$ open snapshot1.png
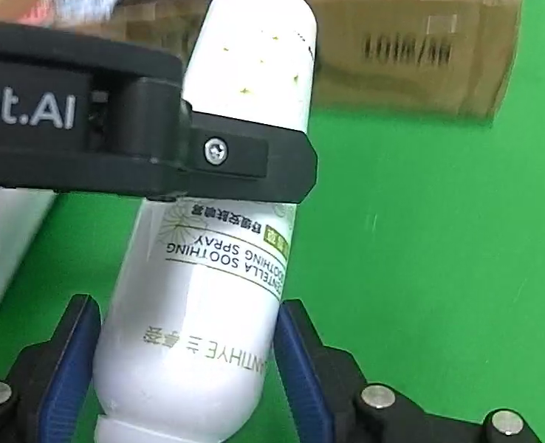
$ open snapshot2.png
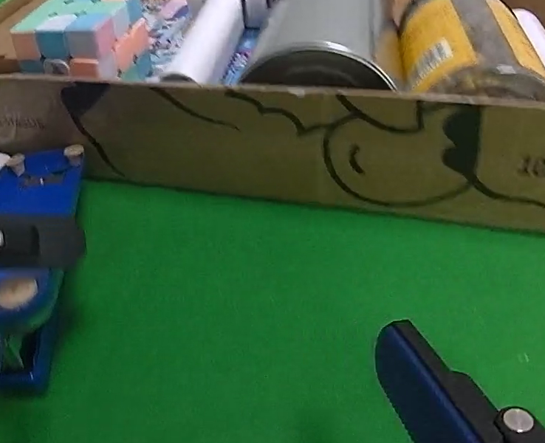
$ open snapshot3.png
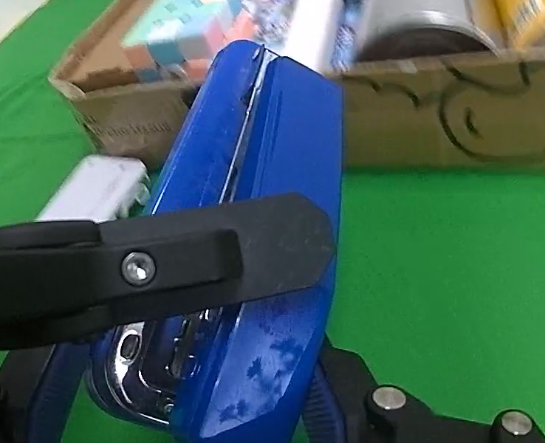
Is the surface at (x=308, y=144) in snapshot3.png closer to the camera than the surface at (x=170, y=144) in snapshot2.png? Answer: Yes
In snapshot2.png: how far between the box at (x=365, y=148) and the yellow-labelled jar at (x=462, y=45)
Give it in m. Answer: 0.065 m
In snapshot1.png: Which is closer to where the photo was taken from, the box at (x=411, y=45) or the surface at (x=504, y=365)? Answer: The surface at (x=504, y=365)
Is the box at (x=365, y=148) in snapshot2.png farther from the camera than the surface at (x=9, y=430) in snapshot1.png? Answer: Yes
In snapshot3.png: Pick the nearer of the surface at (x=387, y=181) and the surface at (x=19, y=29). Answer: The surface at (x=387, y=181)
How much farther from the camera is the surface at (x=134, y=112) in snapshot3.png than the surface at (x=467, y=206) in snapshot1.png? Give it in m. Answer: 0.048 m
